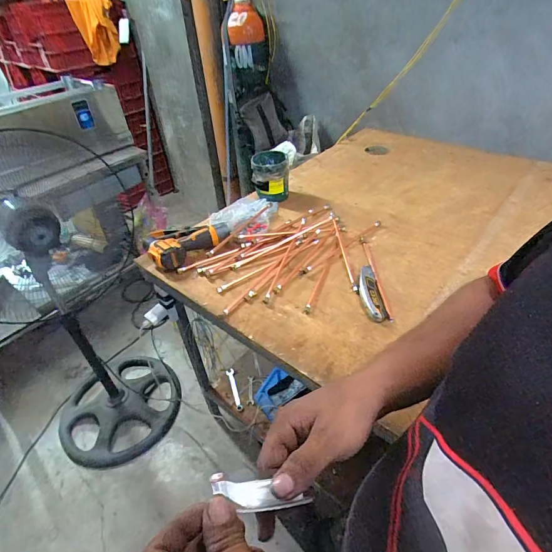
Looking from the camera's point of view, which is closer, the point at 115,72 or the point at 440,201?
the point at 440,201

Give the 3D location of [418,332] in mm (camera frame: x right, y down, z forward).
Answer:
(150, 59, 368)

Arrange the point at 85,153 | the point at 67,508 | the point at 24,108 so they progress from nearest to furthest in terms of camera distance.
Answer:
the point at 67,508
the point at 24,108
the point at 85,153

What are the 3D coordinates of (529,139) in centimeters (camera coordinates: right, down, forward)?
(86.8, -46.5, 119.4)

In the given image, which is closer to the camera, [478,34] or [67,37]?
[478,34]

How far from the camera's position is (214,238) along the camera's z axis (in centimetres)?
92.5

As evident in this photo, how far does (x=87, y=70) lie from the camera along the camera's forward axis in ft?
6.961

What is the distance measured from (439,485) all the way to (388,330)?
1.615 ft

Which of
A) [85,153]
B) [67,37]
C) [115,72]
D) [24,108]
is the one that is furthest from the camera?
[115,72]

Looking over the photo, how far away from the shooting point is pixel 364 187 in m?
1.133

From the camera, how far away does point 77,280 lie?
1.778m

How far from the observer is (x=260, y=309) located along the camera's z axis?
760 mm

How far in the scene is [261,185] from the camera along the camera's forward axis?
1.124 m

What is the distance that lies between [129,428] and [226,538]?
4.556 feet

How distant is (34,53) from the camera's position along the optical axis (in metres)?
2.013

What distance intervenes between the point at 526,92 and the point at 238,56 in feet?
3.894

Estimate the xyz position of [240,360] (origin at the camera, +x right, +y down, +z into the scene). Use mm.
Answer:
(-139, 328, 1351)

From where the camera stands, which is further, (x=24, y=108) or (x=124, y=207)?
(x=124, y=207)

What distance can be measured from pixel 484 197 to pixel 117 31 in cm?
196.3

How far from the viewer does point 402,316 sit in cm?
71.8

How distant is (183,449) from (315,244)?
0.972m

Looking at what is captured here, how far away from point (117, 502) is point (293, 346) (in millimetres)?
1079

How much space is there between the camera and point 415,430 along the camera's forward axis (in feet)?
0.863
